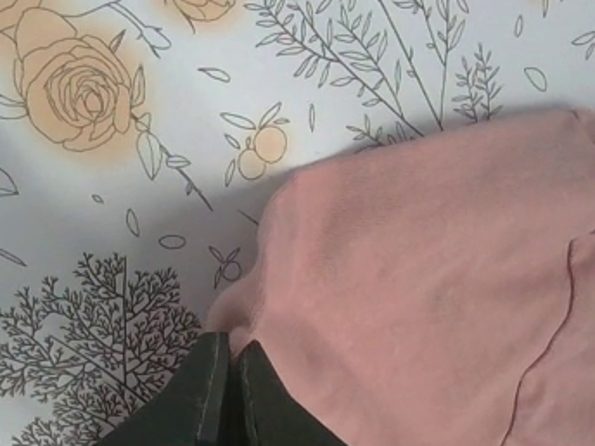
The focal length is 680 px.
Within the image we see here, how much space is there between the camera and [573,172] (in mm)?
220

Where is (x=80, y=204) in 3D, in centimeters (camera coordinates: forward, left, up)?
(16.6, 5.4, 0.5)

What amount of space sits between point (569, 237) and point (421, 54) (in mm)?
79

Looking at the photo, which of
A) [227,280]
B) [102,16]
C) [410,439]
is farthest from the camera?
[410,439]

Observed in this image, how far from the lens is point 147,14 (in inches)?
6.44

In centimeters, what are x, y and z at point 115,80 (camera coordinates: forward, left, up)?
(16.3, 4.4, 3.4)

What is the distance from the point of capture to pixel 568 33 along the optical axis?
0.732 ft

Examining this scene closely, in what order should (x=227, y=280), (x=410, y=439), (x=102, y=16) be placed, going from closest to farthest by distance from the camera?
1. (x=102, y=16)
2. (x=227, y=280)
3. (x=410, y=439)

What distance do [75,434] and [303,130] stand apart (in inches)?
4.14

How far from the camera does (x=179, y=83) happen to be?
17.1 cm

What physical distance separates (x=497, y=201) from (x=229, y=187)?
3.25 inches

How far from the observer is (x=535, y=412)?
0.247 metres

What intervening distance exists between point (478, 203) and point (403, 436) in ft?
0.261

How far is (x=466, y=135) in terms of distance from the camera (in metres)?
0.207

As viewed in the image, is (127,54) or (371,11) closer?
(127,54)

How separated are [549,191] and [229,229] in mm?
101

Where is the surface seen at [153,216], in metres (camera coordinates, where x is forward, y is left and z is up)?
(0.175, 0.038, 0.002)

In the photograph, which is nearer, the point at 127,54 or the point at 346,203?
the point at 127,54

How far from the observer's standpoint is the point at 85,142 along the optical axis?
6.43 inches

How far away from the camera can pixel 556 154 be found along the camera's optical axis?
0.719ft

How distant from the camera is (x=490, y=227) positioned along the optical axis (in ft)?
0.692

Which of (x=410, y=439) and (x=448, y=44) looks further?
(x=410, y=439)

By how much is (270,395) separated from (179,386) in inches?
0.60
